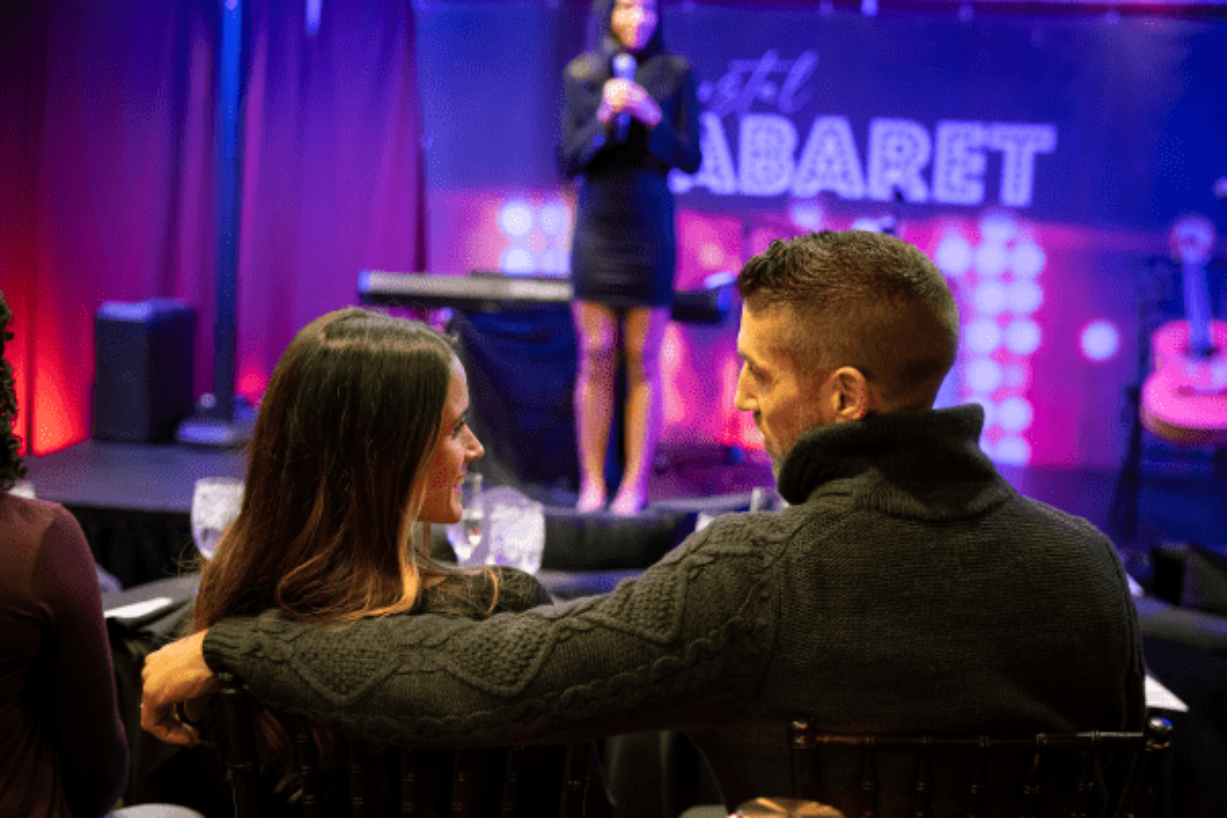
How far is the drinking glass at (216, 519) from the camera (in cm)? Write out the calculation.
Endpoints: (221, 476), (207, 559)
Real size ≈ 13.6 cm
Size in pixels = √((221 − 207)² + (559 − 476)²) = 84 px
Focal length ≈ 1010 px
Depth = focal length × real size ÷ size in pixels = 1010 × 13.6 ÷ 84 = 163.5 cm
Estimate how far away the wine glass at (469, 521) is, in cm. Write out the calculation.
Endpoints: (469, 472), (462, 566)
Real size ≈ 15.2 cm
Size in pixels = √((469 − 462)² + (566 − 472)²) = 94 px
Depth = focal length × real size ÷ size in pixels = 1010 × 15.2 ÷ 94 = 163.3 cm
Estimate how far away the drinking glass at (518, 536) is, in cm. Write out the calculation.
Endpoints: (513, 488), (515, 568)
Real size ≈ 13.2 cm
Size in pixels = √((515 − 513)² + (568 − 488)²) = 80 px
Depth = focal length × real size ÷ size in pixels = 1010 × 13.2 ÷ 80 = 166.7 cm
